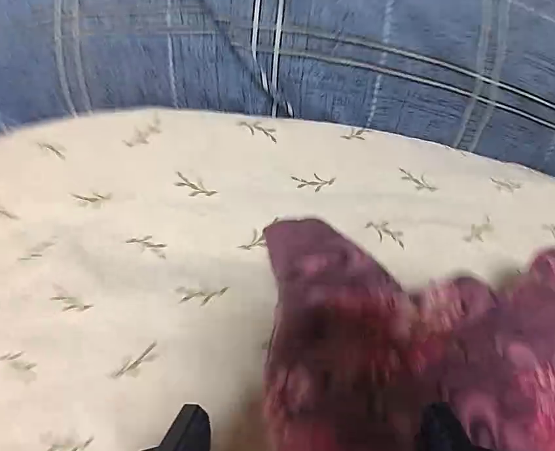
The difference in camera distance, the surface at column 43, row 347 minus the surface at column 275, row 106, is -165 mm.
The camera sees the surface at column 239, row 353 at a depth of 173 mm.
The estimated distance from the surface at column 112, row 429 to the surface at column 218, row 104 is 261 mm.
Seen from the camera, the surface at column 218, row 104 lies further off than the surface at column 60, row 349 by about 166 mm.
